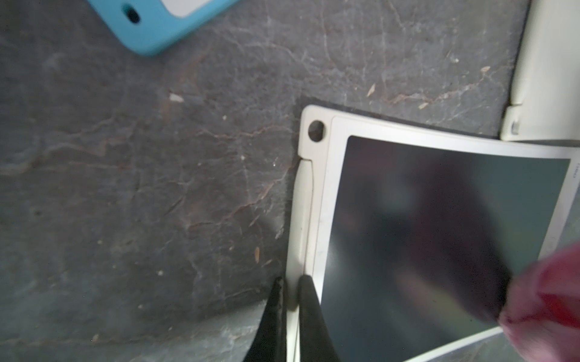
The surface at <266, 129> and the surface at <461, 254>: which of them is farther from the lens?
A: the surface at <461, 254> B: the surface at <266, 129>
A
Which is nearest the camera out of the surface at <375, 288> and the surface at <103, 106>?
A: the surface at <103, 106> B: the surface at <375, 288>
A
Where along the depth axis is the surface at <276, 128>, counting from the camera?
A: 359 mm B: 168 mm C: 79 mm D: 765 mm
C
